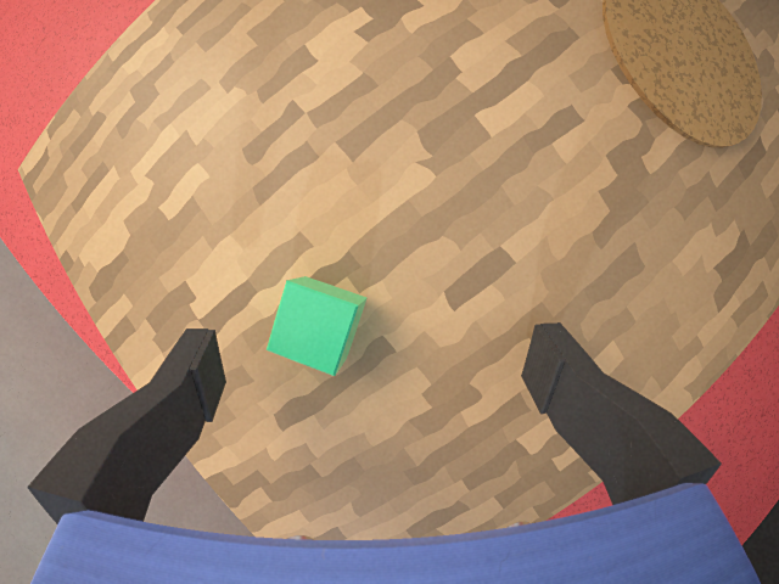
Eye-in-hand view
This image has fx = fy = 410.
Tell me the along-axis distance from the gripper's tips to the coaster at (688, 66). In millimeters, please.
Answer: Around 37 millimeters forward.
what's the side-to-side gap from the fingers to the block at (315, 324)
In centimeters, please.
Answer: Approximately 2.0 centimeters left.
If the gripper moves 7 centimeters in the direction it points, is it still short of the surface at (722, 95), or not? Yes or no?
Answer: no
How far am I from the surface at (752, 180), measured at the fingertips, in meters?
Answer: Around 0.185 meters, I'd say.
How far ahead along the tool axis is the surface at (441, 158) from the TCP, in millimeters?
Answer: Approx. 40 millimeters.
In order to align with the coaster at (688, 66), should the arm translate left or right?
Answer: For the coaster at (688, 66), it's right.
